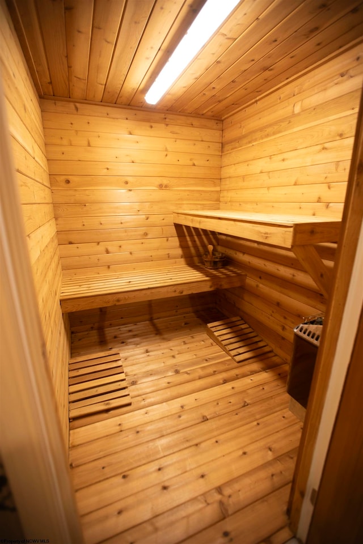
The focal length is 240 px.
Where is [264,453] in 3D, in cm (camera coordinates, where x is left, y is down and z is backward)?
(-56, 122, -159)

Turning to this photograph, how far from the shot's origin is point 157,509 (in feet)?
4.26

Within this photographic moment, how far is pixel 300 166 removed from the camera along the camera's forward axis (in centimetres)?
208

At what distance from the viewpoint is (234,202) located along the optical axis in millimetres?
3098

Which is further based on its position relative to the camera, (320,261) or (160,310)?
(160,310)

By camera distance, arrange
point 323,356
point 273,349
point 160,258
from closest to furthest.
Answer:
point 323,356, point 273,349, point 160,258

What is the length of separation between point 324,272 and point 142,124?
8.46 ft

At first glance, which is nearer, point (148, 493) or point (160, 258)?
point (148, 493)

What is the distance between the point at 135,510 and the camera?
130 cm

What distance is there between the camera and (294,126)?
6.90 ft

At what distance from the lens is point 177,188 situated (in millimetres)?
3152

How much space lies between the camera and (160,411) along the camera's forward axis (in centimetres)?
193

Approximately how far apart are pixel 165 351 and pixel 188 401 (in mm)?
788

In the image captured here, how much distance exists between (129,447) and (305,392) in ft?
4.37

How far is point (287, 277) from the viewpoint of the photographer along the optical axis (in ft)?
7.67

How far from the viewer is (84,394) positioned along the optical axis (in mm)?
2068

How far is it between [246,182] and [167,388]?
7.92 feet

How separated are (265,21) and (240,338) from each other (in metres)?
2.70

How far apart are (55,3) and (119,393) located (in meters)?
2.66

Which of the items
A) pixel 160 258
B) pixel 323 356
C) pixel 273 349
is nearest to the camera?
pixel 323 356

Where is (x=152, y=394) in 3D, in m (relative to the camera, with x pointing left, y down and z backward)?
(0.26, 1.09, -2.11)

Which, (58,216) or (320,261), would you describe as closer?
(320,261)

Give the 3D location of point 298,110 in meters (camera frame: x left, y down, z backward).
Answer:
(-1.01, -1.40, -2.05)
